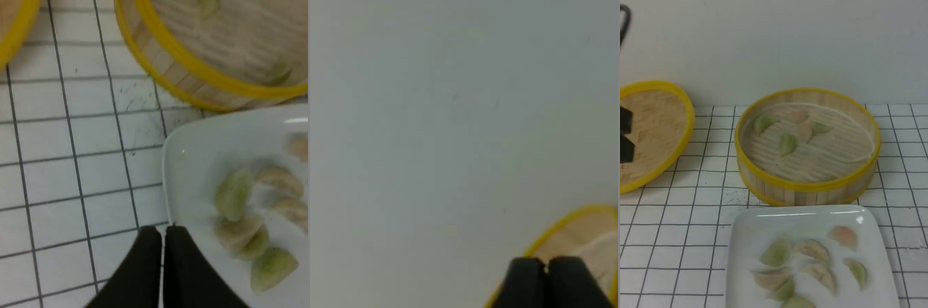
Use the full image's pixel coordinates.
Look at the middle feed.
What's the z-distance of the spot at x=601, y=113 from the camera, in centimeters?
62.8 centimeters.
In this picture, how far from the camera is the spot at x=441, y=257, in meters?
0.748 meters.
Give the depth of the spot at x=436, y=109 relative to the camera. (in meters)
0.653 meters.
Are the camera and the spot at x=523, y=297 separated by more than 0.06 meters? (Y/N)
Y.
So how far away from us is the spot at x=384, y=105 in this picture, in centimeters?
66.1 centimeters.
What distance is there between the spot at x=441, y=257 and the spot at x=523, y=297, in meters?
0.659 meters.
